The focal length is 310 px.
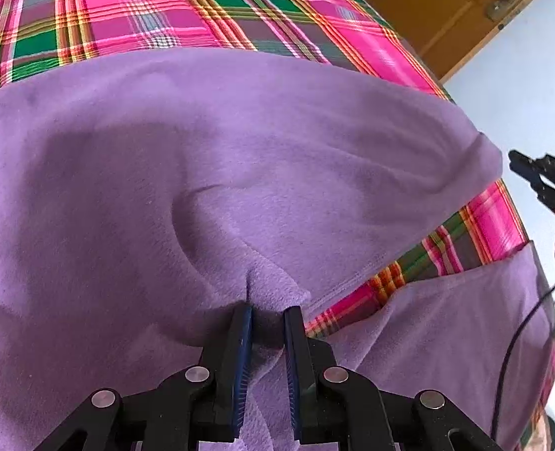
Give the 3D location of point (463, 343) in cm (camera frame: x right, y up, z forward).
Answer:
(14.0, -8.7, 18.9)

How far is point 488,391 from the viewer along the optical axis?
0.184 meters

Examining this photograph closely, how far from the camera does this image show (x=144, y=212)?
5.28 inches

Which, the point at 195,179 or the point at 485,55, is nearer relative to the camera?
the point at 195,179

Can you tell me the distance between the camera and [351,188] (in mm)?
195

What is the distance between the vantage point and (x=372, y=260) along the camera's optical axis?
0.178 m

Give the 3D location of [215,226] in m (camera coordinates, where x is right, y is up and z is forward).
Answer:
(-0.028, 0.000, 0.139)

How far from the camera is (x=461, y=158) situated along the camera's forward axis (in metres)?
0.283

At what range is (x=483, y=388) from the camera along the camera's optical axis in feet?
0.601

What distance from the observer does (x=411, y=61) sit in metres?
0.371

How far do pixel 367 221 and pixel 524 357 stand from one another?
0.805 feet

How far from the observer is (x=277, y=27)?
0.266 metres

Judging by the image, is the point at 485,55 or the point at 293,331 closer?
the point at 293,331

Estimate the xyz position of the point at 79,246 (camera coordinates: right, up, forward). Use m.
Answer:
(-0.089, -0.009, 0.119)

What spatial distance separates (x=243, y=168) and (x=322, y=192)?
1.95 inches

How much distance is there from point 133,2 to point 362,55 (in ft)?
0.821

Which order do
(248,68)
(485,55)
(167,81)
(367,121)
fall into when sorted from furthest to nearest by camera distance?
1. (485,55)
2. (367,121)
3. (248,68)
4. (167,81)

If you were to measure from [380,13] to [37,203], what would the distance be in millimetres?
1493

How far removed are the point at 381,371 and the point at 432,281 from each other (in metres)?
0.075

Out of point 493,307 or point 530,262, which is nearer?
point 493,307

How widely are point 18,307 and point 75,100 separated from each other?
0.382 ft

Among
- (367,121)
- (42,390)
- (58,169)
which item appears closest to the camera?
(42,390)

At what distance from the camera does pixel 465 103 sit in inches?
43.11
